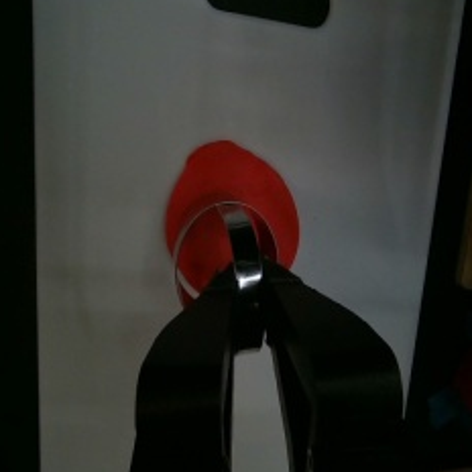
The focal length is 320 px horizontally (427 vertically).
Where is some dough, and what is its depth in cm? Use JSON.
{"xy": [220, 186], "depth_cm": 22.5}
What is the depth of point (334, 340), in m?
0.079
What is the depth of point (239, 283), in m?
0.116
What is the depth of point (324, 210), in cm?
24.5
